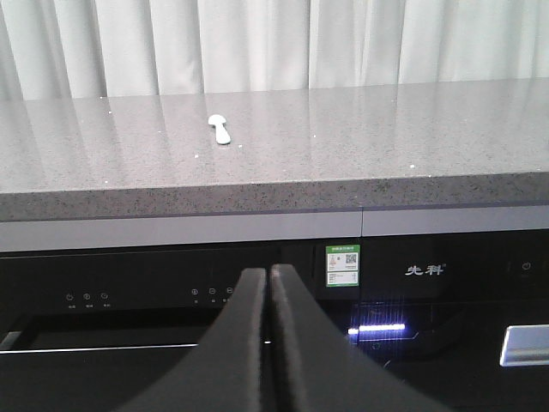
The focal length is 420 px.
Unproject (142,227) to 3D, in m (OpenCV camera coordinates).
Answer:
(-0.159, 0.052, 0.556)

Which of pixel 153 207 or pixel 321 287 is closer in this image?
pixel 153 207

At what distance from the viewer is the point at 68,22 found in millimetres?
1075

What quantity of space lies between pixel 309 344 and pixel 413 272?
54.8cm

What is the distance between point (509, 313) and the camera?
60.9cm

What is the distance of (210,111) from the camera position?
90.2 centimetres

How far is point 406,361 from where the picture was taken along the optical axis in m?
0.644

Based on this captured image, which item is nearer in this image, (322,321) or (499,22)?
(322,321)

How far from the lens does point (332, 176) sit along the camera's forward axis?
20.80 inches

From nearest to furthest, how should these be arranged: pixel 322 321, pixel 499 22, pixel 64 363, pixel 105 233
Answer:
1. pixel 322 321
2. pixel 105 233
3. pixel 64 363
4. pixel 499 22

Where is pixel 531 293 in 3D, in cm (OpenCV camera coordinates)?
(36.9, 14.7, 59.5)

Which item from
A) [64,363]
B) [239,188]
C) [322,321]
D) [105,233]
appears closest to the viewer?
[322,321]

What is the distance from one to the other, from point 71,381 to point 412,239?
537 millimetres

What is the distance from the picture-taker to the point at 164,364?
2.021 ft

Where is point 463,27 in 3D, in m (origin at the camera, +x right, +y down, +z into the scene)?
(0.491, -0.397, 1.060)

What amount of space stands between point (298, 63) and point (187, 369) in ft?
3.534

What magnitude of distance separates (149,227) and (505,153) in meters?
0.479

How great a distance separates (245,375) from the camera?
0.068 metres

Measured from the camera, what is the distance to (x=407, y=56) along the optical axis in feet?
3.504

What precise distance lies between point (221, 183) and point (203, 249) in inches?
4.06

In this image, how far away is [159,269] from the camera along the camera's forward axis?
0.581m

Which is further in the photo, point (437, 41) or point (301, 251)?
point (437, 41)

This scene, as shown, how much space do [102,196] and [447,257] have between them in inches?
17.91
